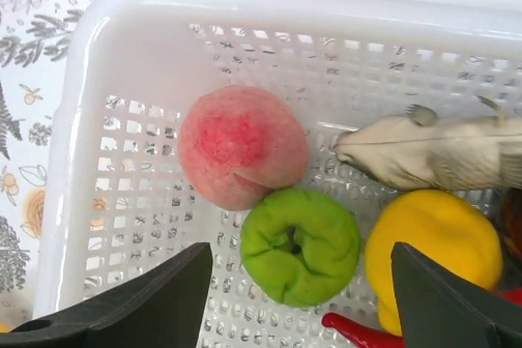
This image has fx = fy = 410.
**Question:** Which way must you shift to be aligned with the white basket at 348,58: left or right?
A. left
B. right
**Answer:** B. right

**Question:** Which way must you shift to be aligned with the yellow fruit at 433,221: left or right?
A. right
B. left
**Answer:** A. right

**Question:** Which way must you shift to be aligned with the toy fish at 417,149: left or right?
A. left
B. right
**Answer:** B. right

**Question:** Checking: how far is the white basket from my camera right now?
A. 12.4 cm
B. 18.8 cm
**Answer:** B. 18.8 cm

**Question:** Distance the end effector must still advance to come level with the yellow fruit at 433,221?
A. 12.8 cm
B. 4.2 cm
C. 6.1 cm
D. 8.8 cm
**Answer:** B. 4.2 cm

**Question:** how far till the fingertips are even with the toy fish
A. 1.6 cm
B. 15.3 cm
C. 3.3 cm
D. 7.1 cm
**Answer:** D. 7.1 cm

